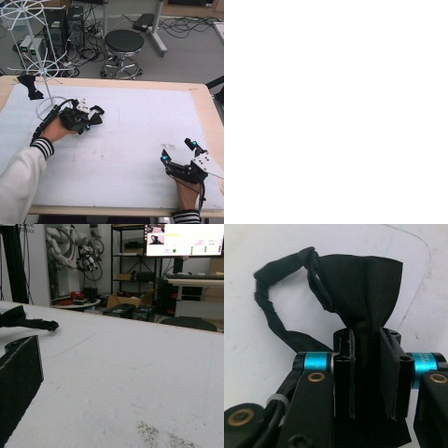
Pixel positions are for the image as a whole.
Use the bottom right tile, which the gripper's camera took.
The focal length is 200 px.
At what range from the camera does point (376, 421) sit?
3.44 inches

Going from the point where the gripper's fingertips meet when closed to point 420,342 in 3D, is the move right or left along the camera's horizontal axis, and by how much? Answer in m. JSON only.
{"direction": "right", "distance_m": 0.043}

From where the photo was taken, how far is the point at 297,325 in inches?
6.34

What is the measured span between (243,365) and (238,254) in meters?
0.109

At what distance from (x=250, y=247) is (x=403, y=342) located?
0.168 meters

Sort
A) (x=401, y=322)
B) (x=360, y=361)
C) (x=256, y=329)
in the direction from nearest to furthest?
(x=360, y=361)
(x=401, y=322)
(x=256, y=329)

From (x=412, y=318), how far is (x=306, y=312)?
8.1cm

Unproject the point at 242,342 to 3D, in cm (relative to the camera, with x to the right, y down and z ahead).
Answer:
(-7.5, 0.6, 16.6)

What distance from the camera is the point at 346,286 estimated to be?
0.088 metres

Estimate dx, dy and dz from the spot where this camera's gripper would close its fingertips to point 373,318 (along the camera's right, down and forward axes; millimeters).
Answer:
(1, -15, -27)

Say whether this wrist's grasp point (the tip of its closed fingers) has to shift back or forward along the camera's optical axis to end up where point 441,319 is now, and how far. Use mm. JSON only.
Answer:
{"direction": "forward", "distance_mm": 26}

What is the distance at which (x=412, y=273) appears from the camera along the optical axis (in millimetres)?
154

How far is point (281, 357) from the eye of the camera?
0.155 metres

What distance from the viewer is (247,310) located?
0.575 feet

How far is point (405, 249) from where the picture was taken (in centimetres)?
16.2

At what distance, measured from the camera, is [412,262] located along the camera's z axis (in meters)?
0.157

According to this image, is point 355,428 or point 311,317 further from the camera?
point 311,317

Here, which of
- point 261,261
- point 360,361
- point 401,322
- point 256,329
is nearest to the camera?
point 360,361

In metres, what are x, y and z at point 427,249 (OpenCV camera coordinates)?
(0.073, -0.069, 0.158)

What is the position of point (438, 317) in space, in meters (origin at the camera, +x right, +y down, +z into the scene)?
(0.072, -0.013, 0.140)

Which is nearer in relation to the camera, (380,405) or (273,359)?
(380,405)

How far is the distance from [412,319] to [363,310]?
7.1 cm

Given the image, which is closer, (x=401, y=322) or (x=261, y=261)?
(x=401, y=322)

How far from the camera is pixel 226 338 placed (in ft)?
0.561

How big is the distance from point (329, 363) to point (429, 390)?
0.034 meters

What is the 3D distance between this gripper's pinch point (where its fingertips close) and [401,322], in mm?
48

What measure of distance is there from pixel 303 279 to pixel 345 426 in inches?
4.97
